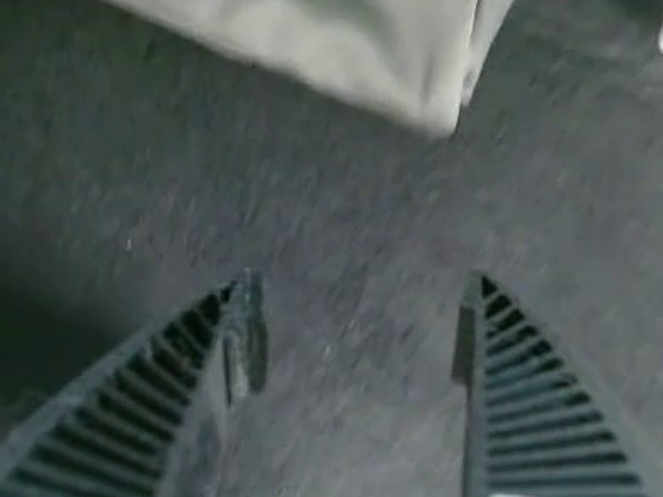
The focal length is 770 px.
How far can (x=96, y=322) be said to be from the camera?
26.6cm

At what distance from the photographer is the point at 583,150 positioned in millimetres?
283

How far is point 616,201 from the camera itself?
28.8 centimetres

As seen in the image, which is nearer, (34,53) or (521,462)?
(521,462)

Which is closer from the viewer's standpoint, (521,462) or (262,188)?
(521,462)

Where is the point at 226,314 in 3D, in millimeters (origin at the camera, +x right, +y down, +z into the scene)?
(-17, 10, 124)

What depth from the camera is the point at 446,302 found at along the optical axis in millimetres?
283

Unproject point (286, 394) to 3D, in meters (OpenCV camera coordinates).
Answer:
(-0.016, 0.051, 0.280)

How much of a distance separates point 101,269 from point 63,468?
0.597 feet

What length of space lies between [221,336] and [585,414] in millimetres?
52

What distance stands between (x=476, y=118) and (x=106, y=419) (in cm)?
20.7

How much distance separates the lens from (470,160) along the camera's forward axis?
0.910 ft

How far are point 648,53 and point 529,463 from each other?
230 millimetres

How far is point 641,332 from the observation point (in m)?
0.296

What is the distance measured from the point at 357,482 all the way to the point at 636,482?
206 mm

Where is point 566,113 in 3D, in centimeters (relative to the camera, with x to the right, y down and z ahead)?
(8.5, -4.9, 28.0)

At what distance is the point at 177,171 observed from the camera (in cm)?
26.3

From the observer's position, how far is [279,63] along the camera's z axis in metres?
0.261

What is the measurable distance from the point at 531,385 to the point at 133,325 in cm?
18.8

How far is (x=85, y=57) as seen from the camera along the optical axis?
0.253 m

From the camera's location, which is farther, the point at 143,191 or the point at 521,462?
the point at 143,191
